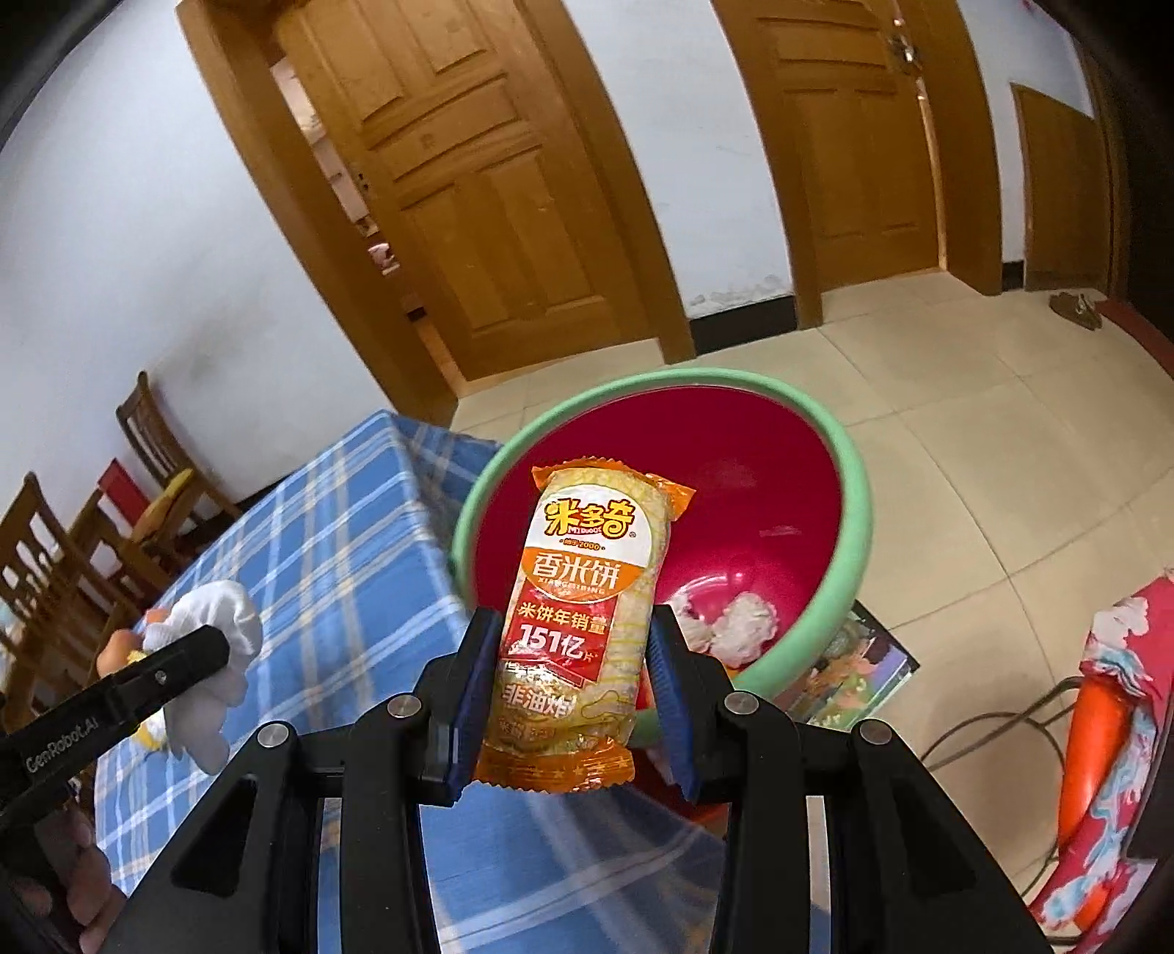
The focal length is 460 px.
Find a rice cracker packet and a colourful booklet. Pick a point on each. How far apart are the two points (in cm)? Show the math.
Rice cracker packet: pixel (587, 610), depth ≈ 11.0 cm
Colourful booklet: pixel (852, 668), depth ≈ 35.6 cm
Offset in the image plane ≈ 29.2 cm
Depth offset = 35.6 - 11.0 = 24.6 cm
Straight-line distance = √(offset in the image plane² + depth offset²) = √(29.2² + 24.6²) = 38.2 cm
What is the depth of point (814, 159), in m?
1.011
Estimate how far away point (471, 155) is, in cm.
108.1
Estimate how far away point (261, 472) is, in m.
1.594
